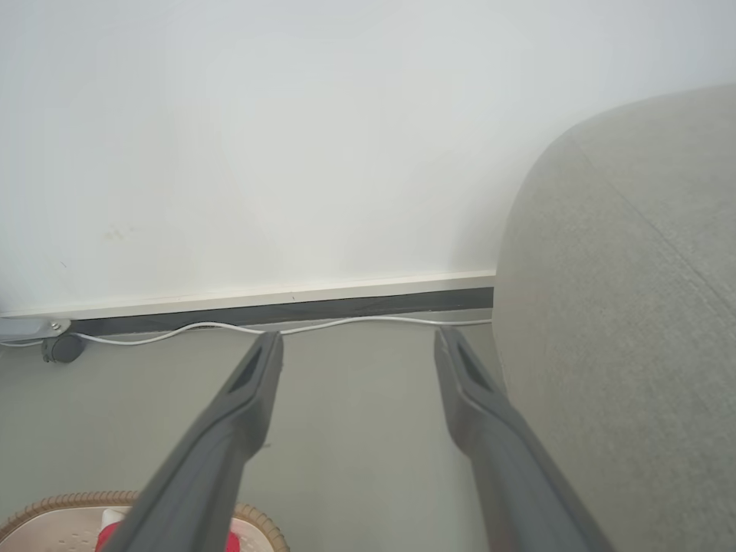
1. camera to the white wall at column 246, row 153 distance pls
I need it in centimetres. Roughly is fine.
49
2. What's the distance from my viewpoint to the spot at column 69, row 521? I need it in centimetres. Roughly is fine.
30
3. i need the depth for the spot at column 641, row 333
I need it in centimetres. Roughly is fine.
17
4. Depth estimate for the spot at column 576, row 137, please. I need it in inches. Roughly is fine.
12
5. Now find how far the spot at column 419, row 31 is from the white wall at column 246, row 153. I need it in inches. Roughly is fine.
10
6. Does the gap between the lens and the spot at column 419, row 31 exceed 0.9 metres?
no
